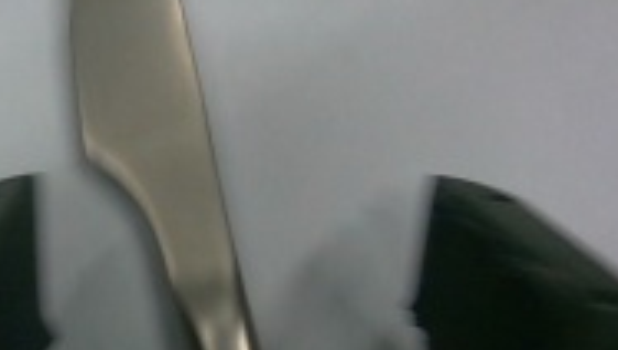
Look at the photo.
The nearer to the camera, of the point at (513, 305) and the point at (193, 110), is the point at (513, 305).
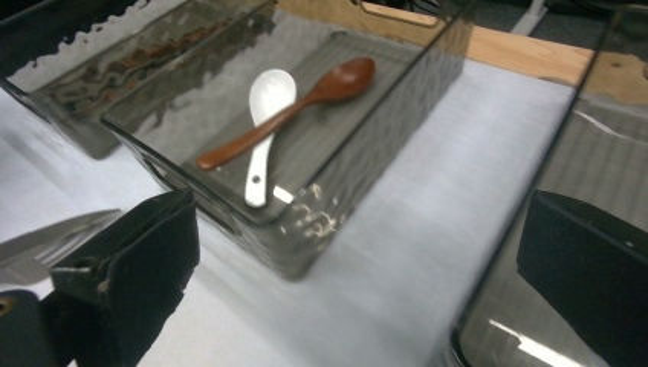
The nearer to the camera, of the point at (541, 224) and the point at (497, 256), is the point at (541, 224).
